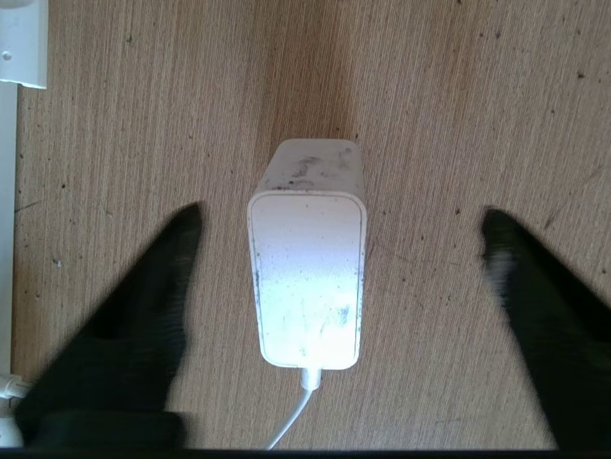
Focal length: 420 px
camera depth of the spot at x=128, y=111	0.17m
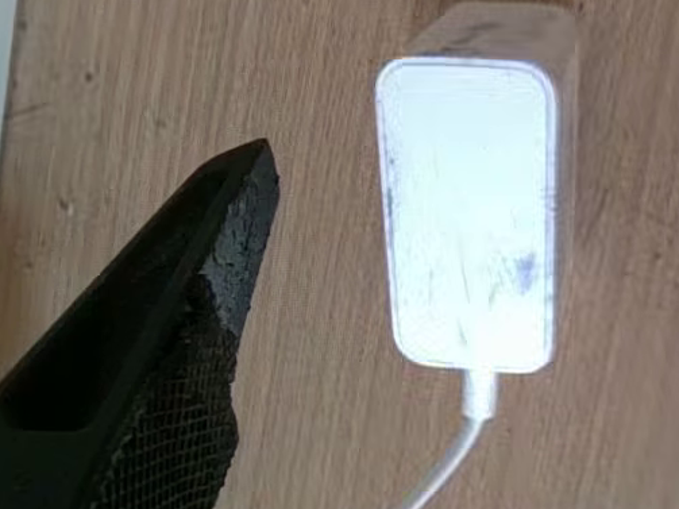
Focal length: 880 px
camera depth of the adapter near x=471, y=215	0.15m
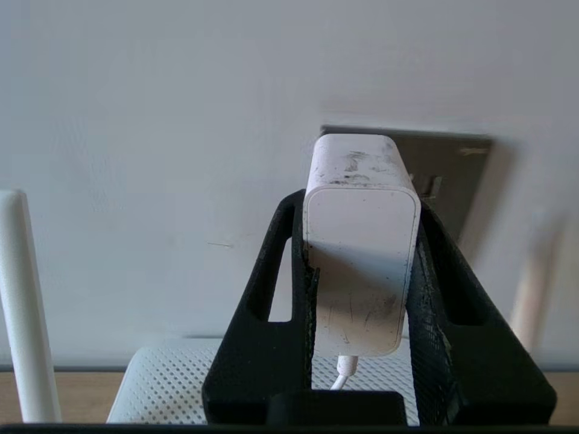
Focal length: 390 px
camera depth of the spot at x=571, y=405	0.29m
